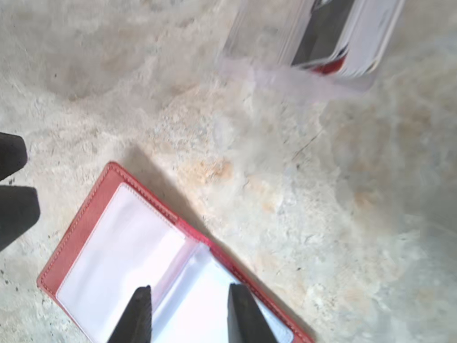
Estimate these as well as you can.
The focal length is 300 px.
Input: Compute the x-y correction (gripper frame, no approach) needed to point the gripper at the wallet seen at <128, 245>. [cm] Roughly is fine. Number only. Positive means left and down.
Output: [4, 7]
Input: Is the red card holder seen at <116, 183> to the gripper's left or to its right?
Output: left
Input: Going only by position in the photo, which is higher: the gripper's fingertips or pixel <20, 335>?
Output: the gripper's fingertips
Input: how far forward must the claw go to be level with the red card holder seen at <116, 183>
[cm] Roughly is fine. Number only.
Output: 12
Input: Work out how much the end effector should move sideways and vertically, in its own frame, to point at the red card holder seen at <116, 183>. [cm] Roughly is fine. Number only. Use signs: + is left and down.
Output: [5, 4]
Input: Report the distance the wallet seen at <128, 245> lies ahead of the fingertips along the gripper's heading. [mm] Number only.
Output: 96
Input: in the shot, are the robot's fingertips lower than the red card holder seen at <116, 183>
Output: yes
